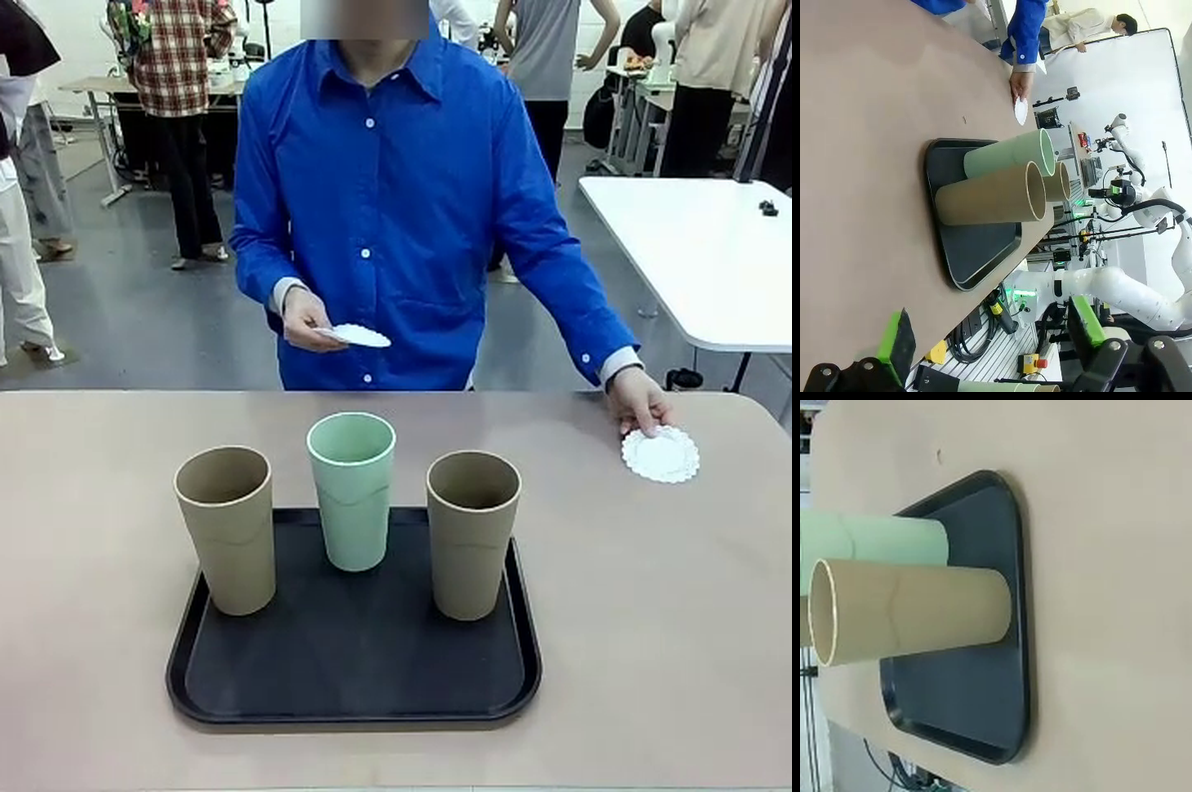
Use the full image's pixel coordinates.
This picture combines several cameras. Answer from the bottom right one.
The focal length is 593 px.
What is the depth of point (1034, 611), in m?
0.479
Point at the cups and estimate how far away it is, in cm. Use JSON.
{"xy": [916, 611], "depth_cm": 45.4}
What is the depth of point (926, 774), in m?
0.994
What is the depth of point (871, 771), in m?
3.573
